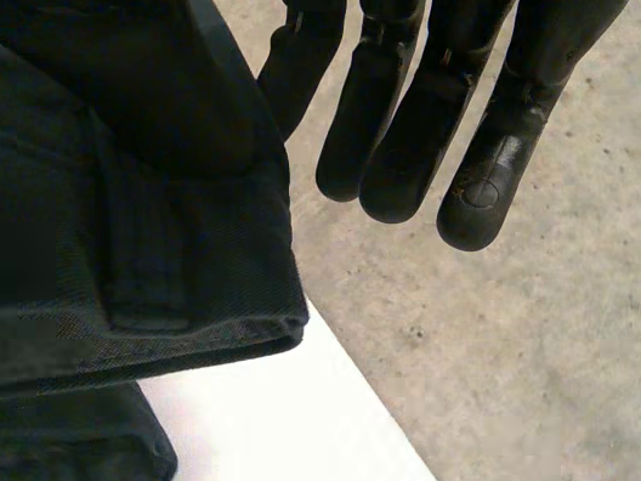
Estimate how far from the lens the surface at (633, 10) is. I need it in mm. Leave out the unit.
484
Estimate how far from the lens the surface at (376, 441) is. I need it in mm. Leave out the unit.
424
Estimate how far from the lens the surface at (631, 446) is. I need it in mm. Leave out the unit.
442
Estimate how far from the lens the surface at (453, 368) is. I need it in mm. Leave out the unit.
504
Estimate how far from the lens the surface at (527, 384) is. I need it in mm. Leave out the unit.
478
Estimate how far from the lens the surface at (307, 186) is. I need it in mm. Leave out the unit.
583
